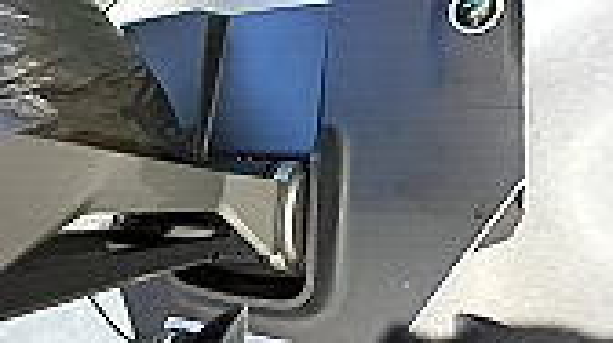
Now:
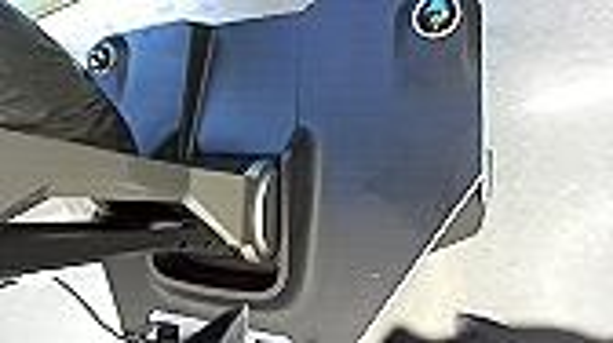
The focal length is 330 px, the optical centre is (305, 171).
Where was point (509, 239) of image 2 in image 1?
[547, 184]
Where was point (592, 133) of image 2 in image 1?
[607, 60]
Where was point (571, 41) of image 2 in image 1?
out of view
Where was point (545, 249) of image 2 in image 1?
[587, 187]
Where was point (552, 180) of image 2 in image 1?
[577, 115]
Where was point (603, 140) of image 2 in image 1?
out of view
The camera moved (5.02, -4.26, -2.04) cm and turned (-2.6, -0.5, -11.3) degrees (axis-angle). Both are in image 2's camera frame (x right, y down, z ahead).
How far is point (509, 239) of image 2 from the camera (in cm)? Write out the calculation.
In image 1: (547, 184)
Lens distortion: small
Without the rotation = (547, 184) rotated by (2.6, 0.5, 11.3) degrees = (545, 217)
Disparity in x = 545 - 509 = 36 px
Pixels from centre = 545 - 305 = 240 px
Depth = (focal length * move right - pixels from centre * move ahead) / disparity = (330 * 5.02 - 240 * (-2.04)) / 36 = (1656.6 - (-489.6)) / 36 = 2146.2 / 36 = 59.6 cm
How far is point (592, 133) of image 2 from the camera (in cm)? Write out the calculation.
In image 1: (607, 60)
Lens distortion: small
Without the rotation = (607, 60) rotated by (2.6, 0.5, 11.3) degrees = (634, 106)
Disparity in x = 634 - 592 = 42 px
Pixels from centre = 634 - 305 = 329 px
Depth = (focal length * move right - pixels from centre * move ahead) / disparity = (330 * 5.02 - 329 * (-2.04)) / 42 = (1656.6 - (-671.16)) / 42 = 2327.76 / 42 = 55.4 cm
